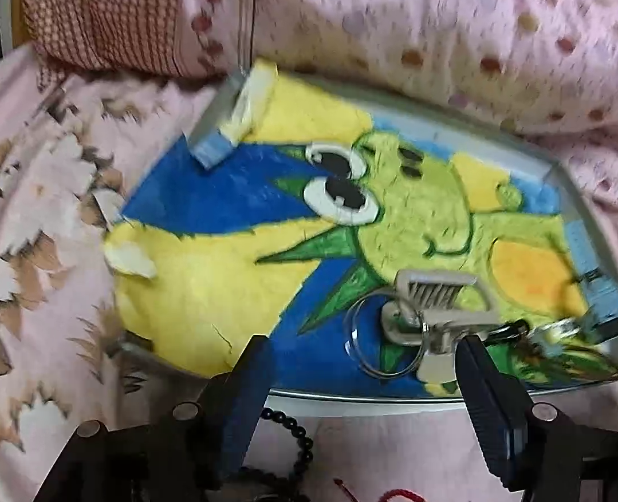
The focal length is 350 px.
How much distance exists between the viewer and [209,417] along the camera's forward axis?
0.08 metres

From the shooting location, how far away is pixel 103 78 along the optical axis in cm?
29.1

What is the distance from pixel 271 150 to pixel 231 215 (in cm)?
7.4

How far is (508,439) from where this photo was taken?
64mm

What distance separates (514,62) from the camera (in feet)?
0.70

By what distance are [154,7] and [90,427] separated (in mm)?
286

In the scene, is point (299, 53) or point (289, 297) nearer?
point (289, 297)

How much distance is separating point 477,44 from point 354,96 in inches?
4.53

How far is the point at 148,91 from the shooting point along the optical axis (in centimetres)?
28.9

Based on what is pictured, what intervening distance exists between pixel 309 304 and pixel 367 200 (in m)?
0.10

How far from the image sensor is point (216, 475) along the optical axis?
67 millimetres

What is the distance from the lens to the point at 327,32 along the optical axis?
22.2 cm

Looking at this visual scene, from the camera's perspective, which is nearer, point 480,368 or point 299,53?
point 480,368

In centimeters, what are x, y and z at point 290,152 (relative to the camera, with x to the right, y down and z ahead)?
(-1.5, -7.5, 26.3)

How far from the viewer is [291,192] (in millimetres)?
238

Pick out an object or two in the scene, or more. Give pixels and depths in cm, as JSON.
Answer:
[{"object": "blue watch", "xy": [604, 293], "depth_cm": 18.3}, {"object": "shallow metal tray", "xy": [472, 127], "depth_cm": 29.5}]

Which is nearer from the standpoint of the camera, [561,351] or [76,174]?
[561,351]

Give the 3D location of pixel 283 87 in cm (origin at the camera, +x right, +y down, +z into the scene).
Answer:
(-2.5, -13.3, 26.7)
